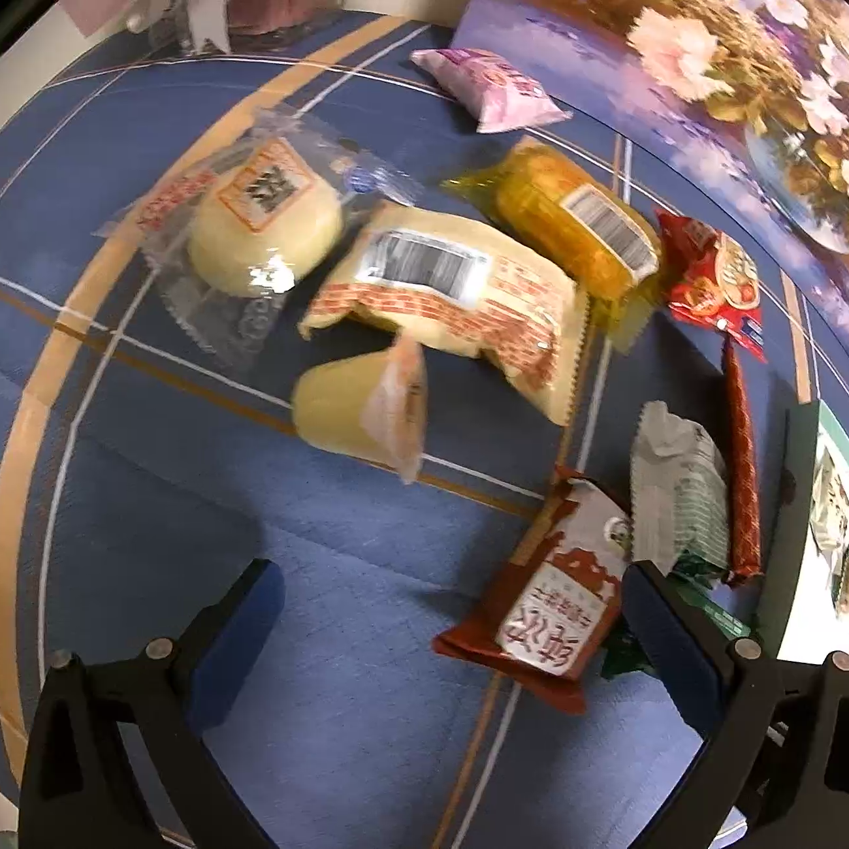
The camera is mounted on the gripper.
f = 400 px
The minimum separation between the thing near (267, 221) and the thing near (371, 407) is 3.0 cm.
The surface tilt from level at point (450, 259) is 8 deg.
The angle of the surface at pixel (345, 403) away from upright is 45 deg.
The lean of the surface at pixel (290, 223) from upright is 53 deg.
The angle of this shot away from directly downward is 17 deg.
